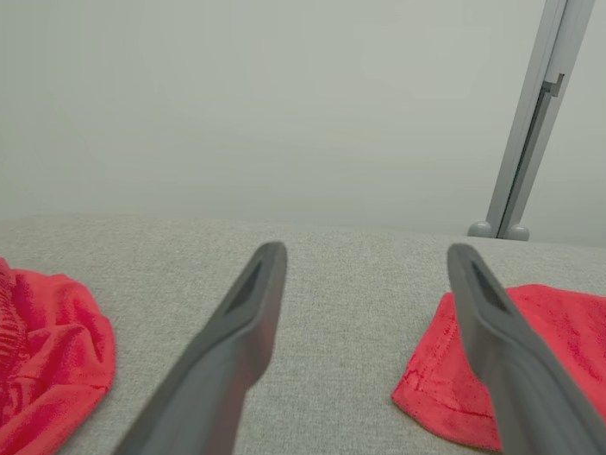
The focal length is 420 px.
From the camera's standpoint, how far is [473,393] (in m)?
0.224

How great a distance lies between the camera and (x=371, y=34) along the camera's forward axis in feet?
1.936

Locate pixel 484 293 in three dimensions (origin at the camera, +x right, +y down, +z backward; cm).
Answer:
(3.7, 1.4, -8.2)

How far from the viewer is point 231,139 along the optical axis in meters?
0.697

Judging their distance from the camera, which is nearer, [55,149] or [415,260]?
[415,260]

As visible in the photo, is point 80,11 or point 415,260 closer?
point 415,260

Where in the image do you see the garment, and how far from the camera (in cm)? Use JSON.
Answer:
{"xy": [604, 377], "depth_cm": 21.3}

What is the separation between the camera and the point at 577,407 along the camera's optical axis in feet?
0.189

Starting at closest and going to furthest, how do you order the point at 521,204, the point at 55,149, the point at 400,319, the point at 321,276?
the point at 400,319 → the point at 321,276 → the point at 521,204 → the point at 55,149

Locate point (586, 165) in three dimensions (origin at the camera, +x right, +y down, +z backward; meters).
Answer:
(0.462, -0.102, -0.627)

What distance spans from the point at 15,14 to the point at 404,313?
0.687m

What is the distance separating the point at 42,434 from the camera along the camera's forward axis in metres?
0.214

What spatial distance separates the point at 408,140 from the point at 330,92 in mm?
140

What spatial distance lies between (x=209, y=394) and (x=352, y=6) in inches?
24.02

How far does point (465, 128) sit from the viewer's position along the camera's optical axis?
63.2 cm

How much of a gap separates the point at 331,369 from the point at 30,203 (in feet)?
2.424

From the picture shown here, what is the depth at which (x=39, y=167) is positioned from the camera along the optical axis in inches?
30.29

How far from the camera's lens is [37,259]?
1.235 feet
